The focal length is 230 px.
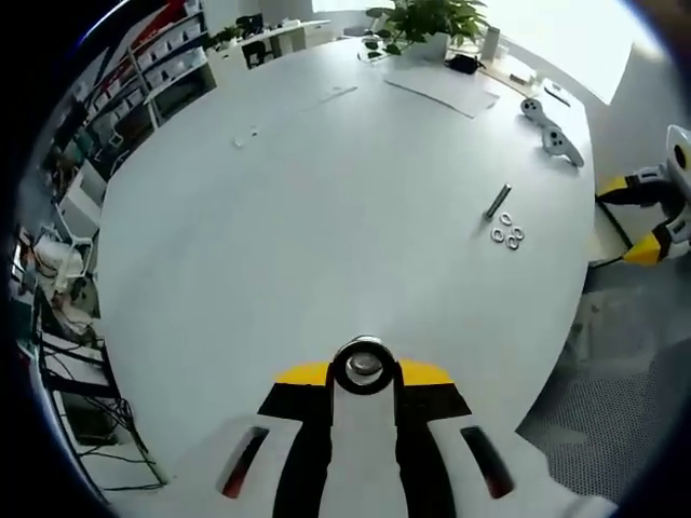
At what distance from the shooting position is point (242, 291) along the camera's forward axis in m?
0.229

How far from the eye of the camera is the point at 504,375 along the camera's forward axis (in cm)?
18.2

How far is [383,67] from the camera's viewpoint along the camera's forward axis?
19.18 inches

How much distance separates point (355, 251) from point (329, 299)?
0.190 ft

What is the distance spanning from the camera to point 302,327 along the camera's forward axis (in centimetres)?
21.3

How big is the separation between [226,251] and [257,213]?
6.5 centimetres

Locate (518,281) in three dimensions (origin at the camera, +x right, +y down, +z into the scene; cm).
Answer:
(18.6, 2.3, 22.2)

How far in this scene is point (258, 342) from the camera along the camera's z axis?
8.14 inches

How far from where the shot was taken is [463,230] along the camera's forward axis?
25.1 centimetres

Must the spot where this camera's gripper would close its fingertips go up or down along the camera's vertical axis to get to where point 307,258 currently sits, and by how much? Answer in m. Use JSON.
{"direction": "up", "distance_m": 0.054}

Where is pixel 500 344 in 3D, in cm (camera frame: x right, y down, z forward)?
(14.6, 8.7, 19.5)

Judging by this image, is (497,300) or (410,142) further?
(410,142)

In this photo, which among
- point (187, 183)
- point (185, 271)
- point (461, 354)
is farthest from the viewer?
point (187, 183)

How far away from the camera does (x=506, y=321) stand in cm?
20.5

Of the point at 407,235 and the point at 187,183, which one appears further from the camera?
the point at 187,183

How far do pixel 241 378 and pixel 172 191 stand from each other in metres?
0.368

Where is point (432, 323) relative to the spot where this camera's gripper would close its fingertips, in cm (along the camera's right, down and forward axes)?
(7.3, 0.9, 8.6)

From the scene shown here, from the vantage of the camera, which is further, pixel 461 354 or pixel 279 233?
pixel 279 233

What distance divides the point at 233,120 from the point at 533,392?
71.4 centimetres

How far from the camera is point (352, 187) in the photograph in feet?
0.921

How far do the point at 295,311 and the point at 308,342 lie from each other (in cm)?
3.4

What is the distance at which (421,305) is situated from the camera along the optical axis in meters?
0.217

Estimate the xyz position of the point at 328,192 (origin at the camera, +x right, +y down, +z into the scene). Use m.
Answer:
(-0.040, -0.087, 0.278)

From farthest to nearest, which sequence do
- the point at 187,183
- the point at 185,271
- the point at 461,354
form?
1. the point at 187,183
2. the point at 185,271
3. the point at 461,354

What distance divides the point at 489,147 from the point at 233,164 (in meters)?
0.444

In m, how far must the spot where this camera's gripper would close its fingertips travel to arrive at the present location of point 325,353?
0.091

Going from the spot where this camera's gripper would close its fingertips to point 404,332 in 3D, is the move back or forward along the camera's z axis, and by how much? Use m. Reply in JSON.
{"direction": "forward", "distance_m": 0.083}
